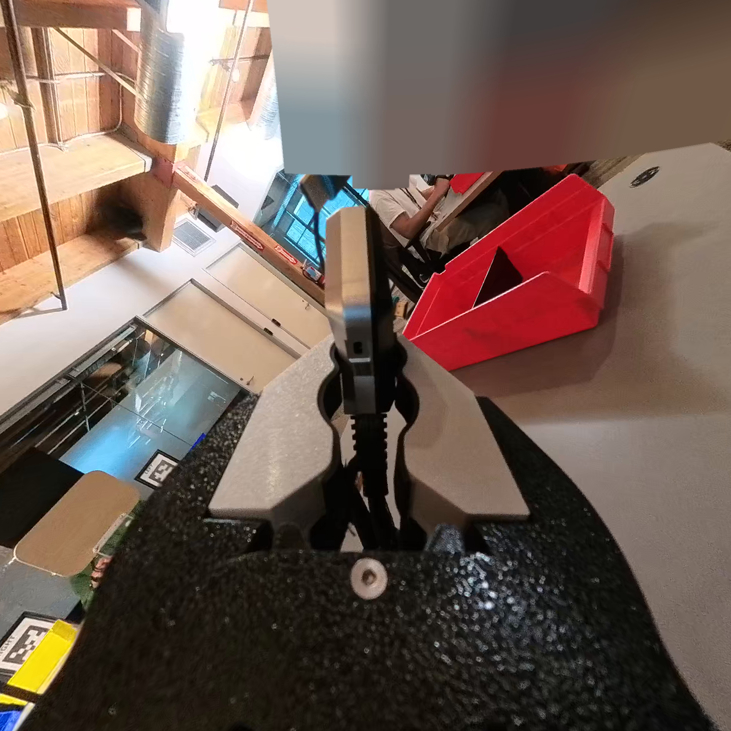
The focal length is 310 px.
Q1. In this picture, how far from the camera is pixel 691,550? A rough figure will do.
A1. 0.19 metres.

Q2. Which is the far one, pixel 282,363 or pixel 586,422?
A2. Pixel 282,363.

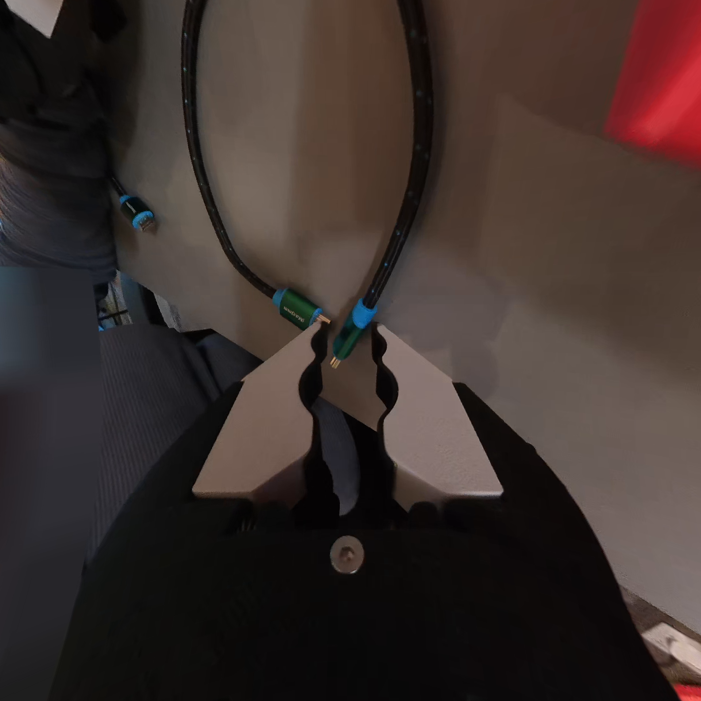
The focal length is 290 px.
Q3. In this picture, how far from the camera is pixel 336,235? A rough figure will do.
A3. 0.15 metres.

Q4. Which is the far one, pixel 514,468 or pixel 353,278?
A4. Pixel 353,278.

